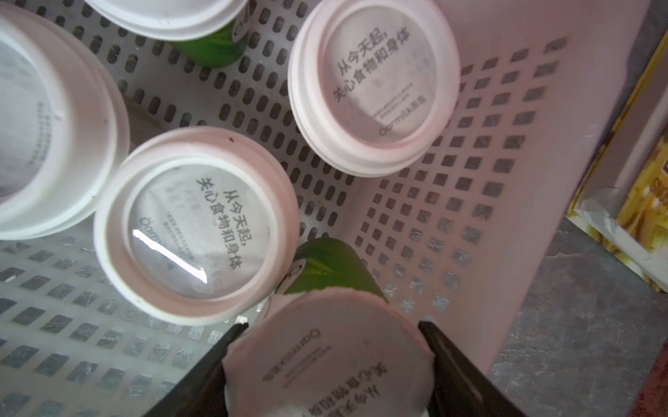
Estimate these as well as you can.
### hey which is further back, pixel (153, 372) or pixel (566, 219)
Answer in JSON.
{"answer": "pixel (566, 219)"}

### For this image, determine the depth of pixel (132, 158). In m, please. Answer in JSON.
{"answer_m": 0.078}

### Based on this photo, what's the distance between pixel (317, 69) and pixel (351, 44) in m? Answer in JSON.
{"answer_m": 0.024}

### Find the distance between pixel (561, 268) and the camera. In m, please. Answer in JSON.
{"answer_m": 0.234}

